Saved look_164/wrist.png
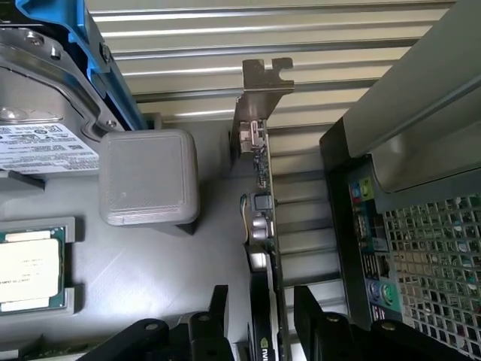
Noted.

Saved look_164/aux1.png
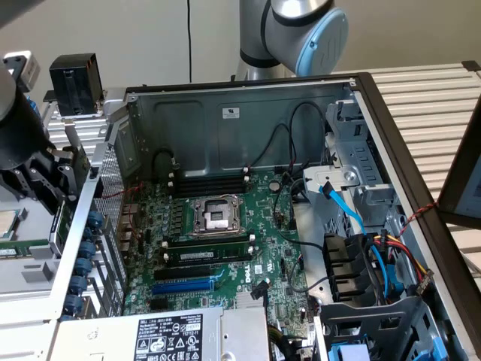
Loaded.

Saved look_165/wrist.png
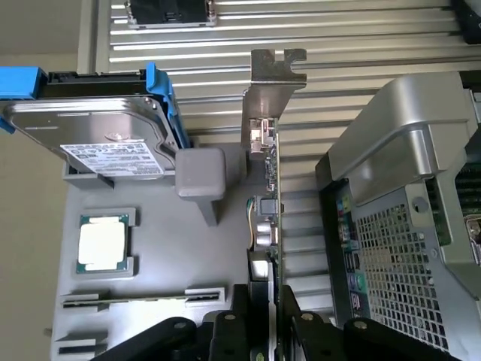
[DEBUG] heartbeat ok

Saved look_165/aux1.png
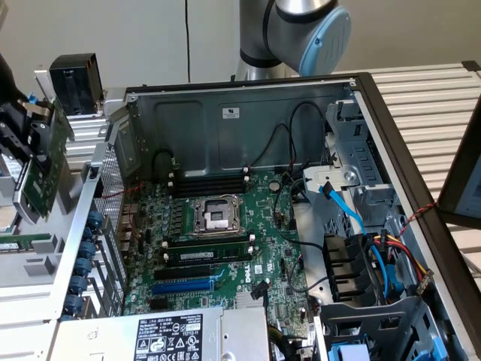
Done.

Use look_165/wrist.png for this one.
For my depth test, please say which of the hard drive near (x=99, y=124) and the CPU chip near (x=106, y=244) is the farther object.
The CPU chip.
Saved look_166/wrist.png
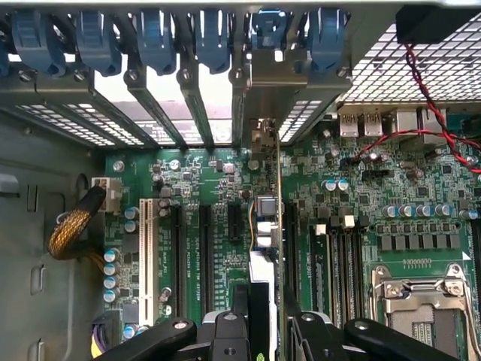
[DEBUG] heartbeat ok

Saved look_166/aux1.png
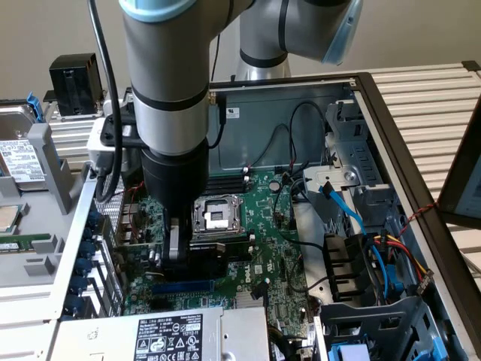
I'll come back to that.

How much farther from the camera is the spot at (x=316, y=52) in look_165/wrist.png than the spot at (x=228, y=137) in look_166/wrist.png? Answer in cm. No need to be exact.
16 cm.
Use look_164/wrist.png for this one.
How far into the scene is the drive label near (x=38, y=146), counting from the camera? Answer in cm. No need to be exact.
15 cm.
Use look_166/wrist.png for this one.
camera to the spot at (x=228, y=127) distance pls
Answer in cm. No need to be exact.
18 cm.
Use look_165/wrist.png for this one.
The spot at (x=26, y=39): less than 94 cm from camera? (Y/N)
N.
